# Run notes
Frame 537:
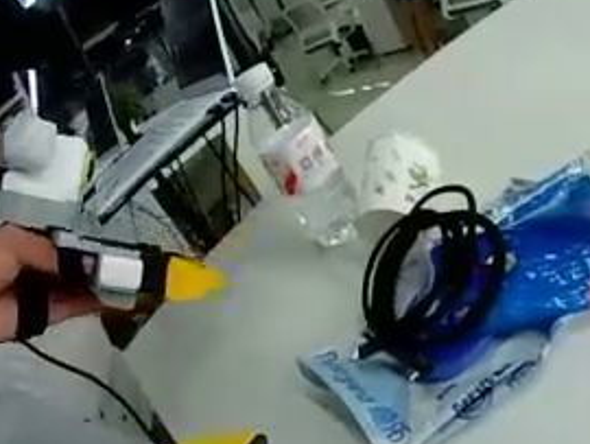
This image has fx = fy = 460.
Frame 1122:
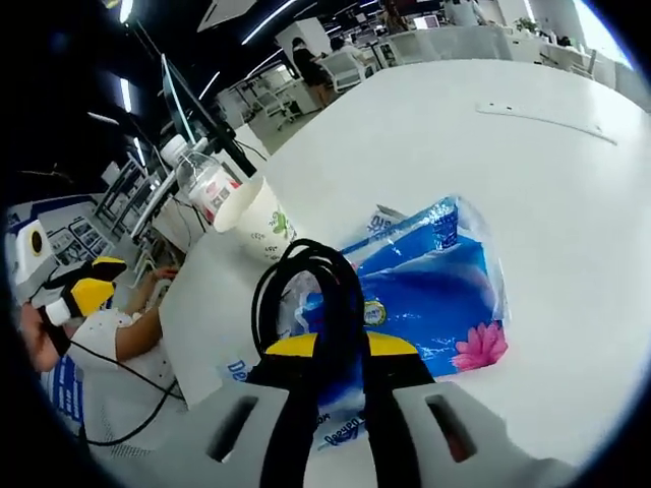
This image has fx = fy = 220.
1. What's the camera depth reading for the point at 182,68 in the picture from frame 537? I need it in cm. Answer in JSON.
{"result_cm": 80.5}
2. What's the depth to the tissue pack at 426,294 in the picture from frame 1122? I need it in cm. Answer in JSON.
{"result_cm": 11.2}
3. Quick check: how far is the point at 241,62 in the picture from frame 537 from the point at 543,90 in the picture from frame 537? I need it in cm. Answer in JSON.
{"result_cm": 48.2}
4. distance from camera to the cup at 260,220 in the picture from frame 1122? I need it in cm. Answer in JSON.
{"result_cm": 18.4}
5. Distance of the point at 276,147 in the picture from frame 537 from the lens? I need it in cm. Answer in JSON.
{"result_cm": 38.7}
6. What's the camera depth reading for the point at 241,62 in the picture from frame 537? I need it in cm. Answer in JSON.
{"result_cm": 74.0}
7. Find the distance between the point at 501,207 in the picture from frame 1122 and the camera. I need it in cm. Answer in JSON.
{"result_cm": 14.8}
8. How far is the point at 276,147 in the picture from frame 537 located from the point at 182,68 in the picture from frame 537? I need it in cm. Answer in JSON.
{"result_cm": 51.1}
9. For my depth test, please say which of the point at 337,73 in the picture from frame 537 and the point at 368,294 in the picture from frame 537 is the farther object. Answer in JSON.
{"result": "point at 337,73 in the picture from frame 537"}
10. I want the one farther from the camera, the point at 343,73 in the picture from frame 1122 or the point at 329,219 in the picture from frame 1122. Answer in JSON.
{"result": "point at 343,73 in the picture from frame 1122"}
